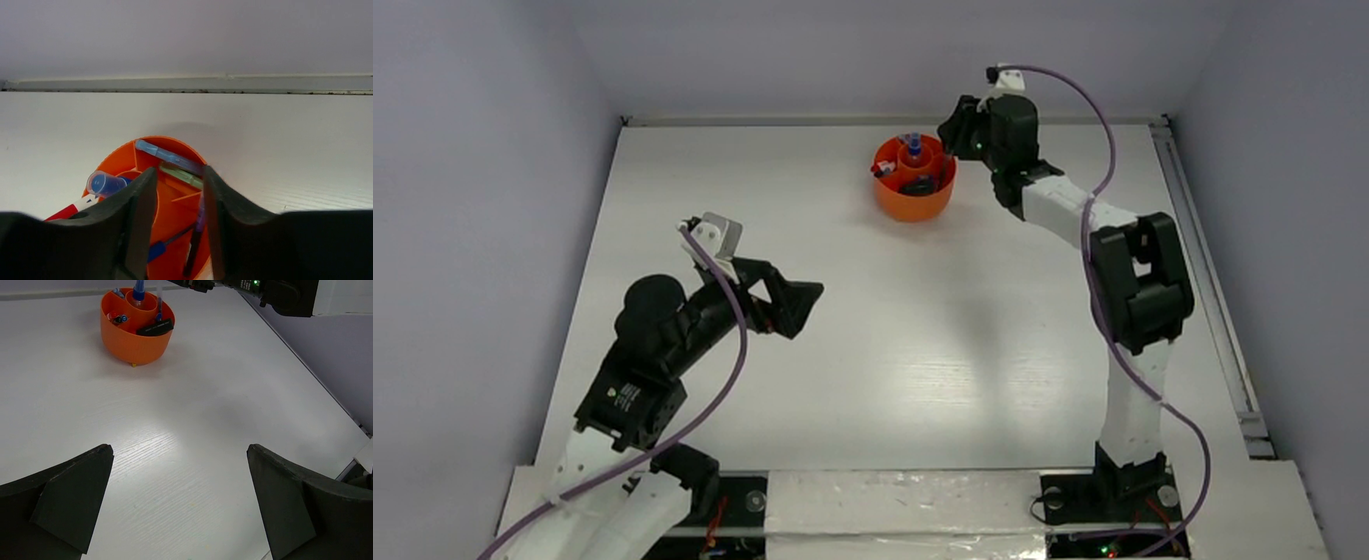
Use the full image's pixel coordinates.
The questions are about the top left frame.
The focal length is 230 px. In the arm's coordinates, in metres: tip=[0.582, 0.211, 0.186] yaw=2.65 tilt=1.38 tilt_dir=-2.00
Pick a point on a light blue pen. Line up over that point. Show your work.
Light blue pen: pixel (166, 154)
Spot straight below the gripper: (226, 214)
Offset right in the image ≈ -0.036 m
Offset up in the image ≈ 0.041 m
Image right, in the arm's axes = (cos(yaw), sin(yaw)) = (cos(2.65), sin(2.65)) = (-0.882, 0.472)
Image up, in the arm's axes = (-sin(yaw), cos(yaw)) = (-0.472, -0.882)
Move = offset right * image right + offset up * image up = -0.036 * (-0.882, 0.472) + 0.041 * (-0.472, -0.882) = (0.012, -0.053) m
New position = tip + move = (0.582, 0.211) + (0.012, -0.053) = (0.594, 0.158) m
Distance to move = sqrt(0.012^2 + (-0.053)^2) = 0.054 m
Already lined up (within 0.02 m)? 0.054 >= 0.02, so no
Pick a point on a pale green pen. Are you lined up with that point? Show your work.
Pale green pen: pixel (182, 174)
Spot straight below the gripper: (226, 214)
Offset right in the image ≈ -0.026 m
Offset up in the image ≈ 0.026 m
Image right, in the arm's axes = (cos(yaw), sin(yaw)) = (cos(2.65), sin(2.65)) = (-0.882, 0.472)
Image up, in the arm's axes = (-sin(yaw), cos(yaw)) = (-0.472, -0.882)
Move = offset right * image right + offset up * image up = -0.026 * (-0.882, 0.472) + 0.026 * (-0.472, -0.882) = (0.011, -0.035) m
New position = tip + move = (0.582, 0.211) + (0.011, -0.035) = (0.593, 0.176) m
Distance to move = sqrt(0.011^2 + (-0.035)^2) = 0.037 m
Lined up (within 0.02 m)? 0.037 >= 0.02, so no
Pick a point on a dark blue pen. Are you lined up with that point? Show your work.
Dark blue pen: pixel (156, 251)
Spot straight below the gripper: (226, 214)
Offset right in the image ≈ -0.041 m
Offset up in the image ≈ -0.044 m
Image right, in the arm's axes = (cos(yaw), sin(yaw)) = (cos(2.65), sin(2.65)) = (-0.882, 0.472)
Image up, in the arm's axes = (-sin(yaw), cos(yaw)) = (-0.472, -0.882)
Move = offset right * image right + offset up * image up = -0.041 * (-0.882, 0.472) + (-0.044) * (-0.472, -0.882) = (0.057, 0.019) m
New position = tip + move = (0.582, 0.211) + (0.057, 0.019) = (0.639, 0.230) m
Distance to move = sqrt(0.057^2 + 0.019^2) = 0.060 m
Lined up (within 0.02 m)? 0.060 >= 0.02, so no
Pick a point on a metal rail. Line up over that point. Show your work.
Metal rail: pixel (186, 84)
Spot straight below the gripper: (226, 214)
Offset right in the image ≈ -0.044 m
Offset up in the image ≈ 0.205 m
Image right, in the arm's axes = (cos(yaw), sin(yaw)) = (cos(2.65), sin(2.65)) = (-0.882, 0.472)
Image up, in the arm's axes = (-sin(yaw), cos(yaw)) = (-0.472, -0.882)
Move = offset right * image right + offset up * image up = -0.044 * (-0.882, 0.472) + 0.205 * (-0.472, -0.882) = (-0.058, -0.202) m
New position = tip + move = (0.582, 0.211) + (-0.058, -0.202) = (0.524, 0.009) m
Distance to move = sqrt((-0.058)^2 + (-0.202)^2) = 0.210 m
Already lined up (within 0.02 m)? 0.210 >= 0.02, so no
